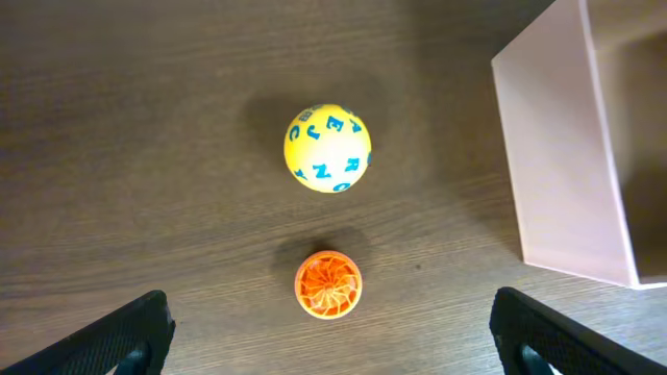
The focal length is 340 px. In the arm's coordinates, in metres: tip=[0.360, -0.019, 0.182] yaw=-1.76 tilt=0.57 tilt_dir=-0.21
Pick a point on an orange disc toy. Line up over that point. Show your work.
Orange disc toy: at (327, 282)
Spot straight below the gripper: (330, 255)
Gap right in the image ≈ -0.001 m
Gap up in the image ≈ -0.020 m
Image right, in the arm's axes = (cos(yaw), sin(yaw)) = (cos(-1.76), sin(-1.76)) = (-0.188, -0.982)
Image up, in the arm's axes = (-sin(yaw), cos(yaw)) = (0.982, -0.188)
Move = gap right × image right + gap up × image up = -0.001 × (-0.188, -0.982) + (-0.020) × (0.982, -0.188) = (-0.019, 0.005) m
Goal = tip + move = (0.360, -0.019) + (-0.019, 0.005) = (0.341, -0.014) m
Distance to move = √((-0.019)² + 0.005²) = 0.01965 m
Lined up before moving (within 0.02 m)? 0.01965 < 0.02, so yes
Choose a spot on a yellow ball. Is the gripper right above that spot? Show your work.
Yellow ball: at (327, 139)
Spot straight below the gripper: (330, 255)
Gap right in the image ≈ -0.002 m
Gap up in the image ≈ 0.082 m
Image right, in the arm's axes = (cos(yaw), sin(yaw)) = (cos(-1.76), sin(-1.76)) = (-0.188, -0.982)
Image up, in the arm's axes = (-sin(yaw), cos(yaw)) = (0.982, -0.188)
Move = gap right × image right + gap up × image up = -0.002 × (-0.188, -0.982) + 0.082 × (0.982, -0.188) = (0.081, -0.013) m
Goal = tip + move = (0.360, -0.019) + (0.081, -0.013) = (0.441, -0.032) m
Distance to move = √(0.081² + (-0.013)²) = 0.082 m
Lined up (within 0.02 m)? 0.082 ≥ 0.02, so no
